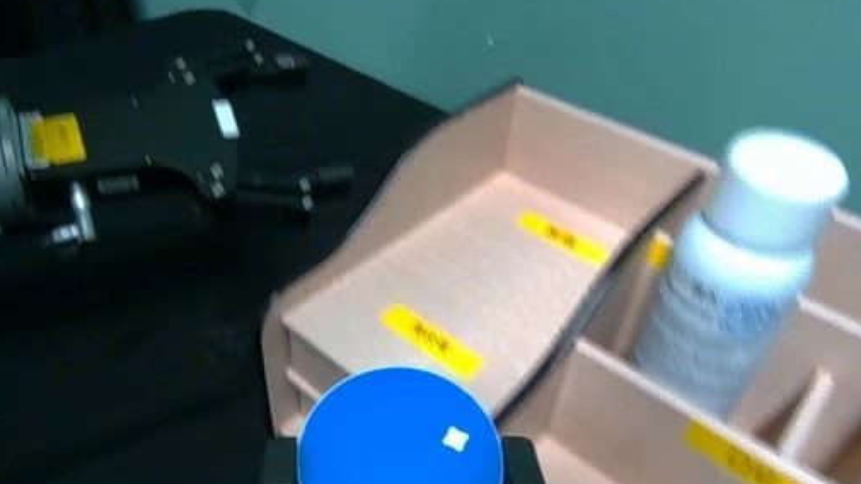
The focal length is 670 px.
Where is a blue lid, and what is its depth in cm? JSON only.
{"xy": [398, 449], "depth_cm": 15.6}
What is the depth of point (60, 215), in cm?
30.9
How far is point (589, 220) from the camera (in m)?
0.361
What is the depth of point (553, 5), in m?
0.510
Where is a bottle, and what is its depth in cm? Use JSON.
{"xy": [739, 270], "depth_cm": 21.6}
